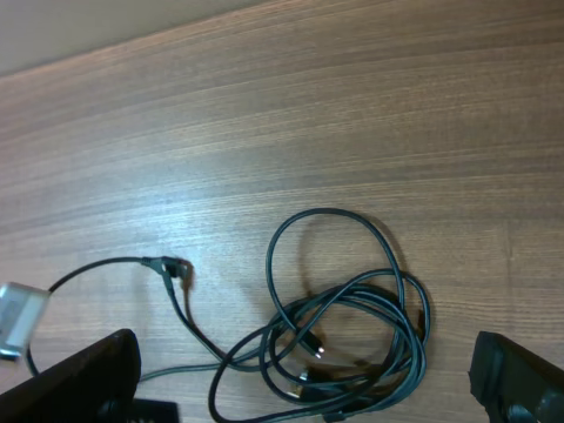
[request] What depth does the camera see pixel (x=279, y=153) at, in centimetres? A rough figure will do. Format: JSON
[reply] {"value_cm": 41}
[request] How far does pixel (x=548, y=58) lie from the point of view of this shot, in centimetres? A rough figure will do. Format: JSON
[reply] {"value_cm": 33}
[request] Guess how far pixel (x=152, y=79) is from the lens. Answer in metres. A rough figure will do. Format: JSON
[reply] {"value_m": 0.50}
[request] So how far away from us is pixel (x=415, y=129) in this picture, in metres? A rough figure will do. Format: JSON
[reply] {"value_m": 0.36}
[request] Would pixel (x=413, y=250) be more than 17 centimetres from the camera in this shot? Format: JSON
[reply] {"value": true}
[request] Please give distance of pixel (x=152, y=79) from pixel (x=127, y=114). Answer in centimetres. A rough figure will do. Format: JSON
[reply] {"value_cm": 6}
